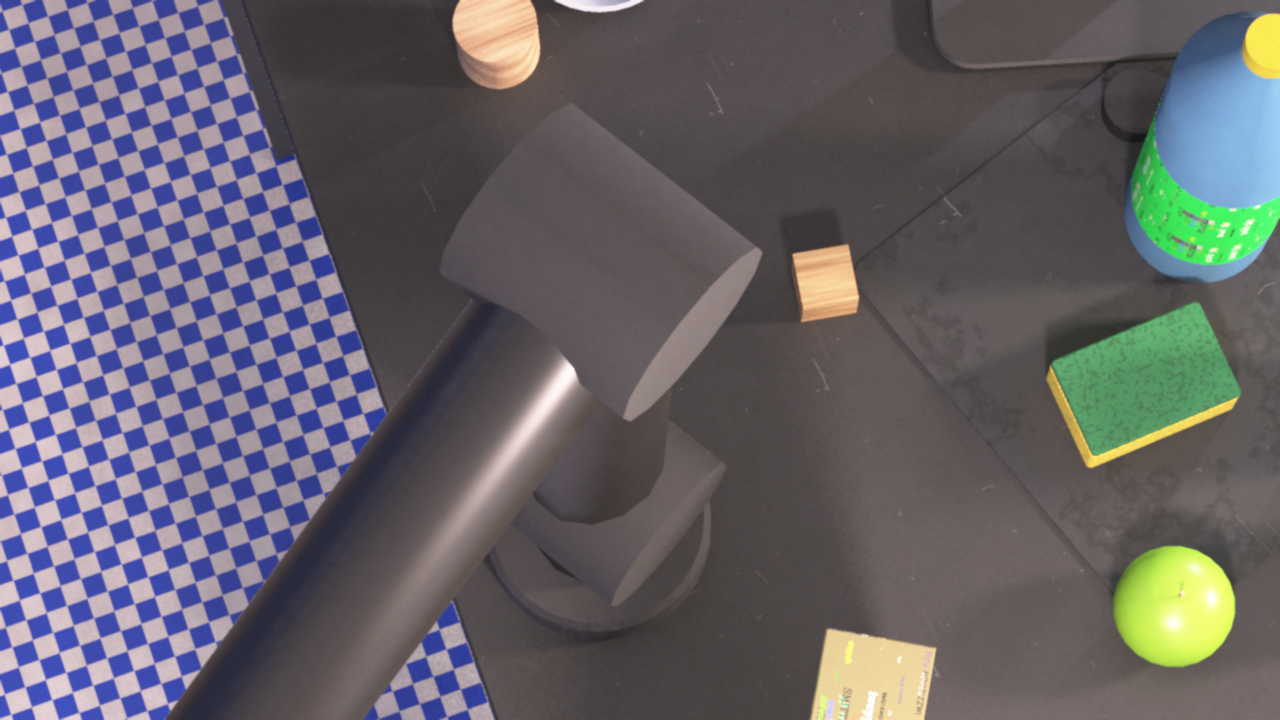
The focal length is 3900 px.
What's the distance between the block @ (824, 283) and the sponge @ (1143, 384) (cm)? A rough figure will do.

19cm

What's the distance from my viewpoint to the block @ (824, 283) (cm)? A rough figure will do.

227cm

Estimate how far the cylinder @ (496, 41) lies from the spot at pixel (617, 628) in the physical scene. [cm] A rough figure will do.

35cm

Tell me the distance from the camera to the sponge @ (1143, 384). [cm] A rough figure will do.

225cm

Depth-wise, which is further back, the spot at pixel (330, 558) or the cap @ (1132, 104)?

the cap @ (1132, 104)

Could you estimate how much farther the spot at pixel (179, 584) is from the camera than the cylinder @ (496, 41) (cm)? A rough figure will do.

74cm

